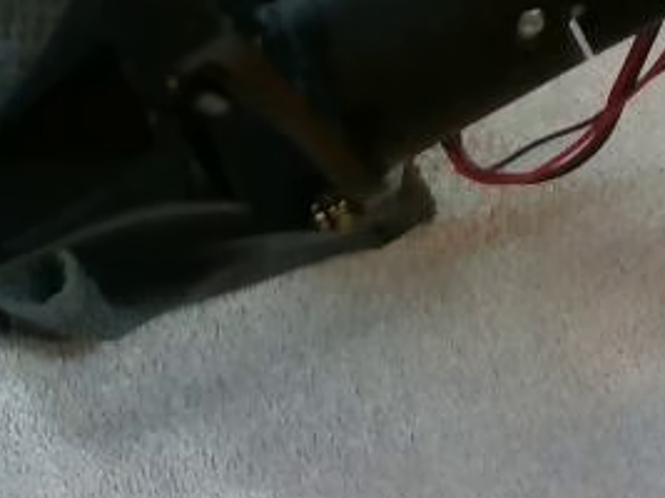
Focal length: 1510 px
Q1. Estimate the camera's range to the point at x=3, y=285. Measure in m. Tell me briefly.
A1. The point at x=3, y=285 appears at a camera distance of 0.370 m.

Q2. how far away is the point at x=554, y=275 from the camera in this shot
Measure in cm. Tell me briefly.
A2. Measured from the camera, the point at x=554, y=275 is 51.6 cm away.

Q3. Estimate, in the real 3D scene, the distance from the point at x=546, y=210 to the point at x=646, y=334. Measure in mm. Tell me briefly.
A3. Between the point at x=546, y=210 and the point at x=646, y=334, the distance is 56 mm.

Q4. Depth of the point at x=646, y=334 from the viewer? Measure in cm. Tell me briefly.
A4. The distance from the camera to the point at x=646, y=334 is 53.1 cm.

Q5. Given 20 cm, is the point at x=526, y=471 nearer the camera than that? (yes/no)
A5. No

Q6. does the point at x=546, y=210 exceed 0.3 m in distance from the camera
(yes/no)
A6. Yes

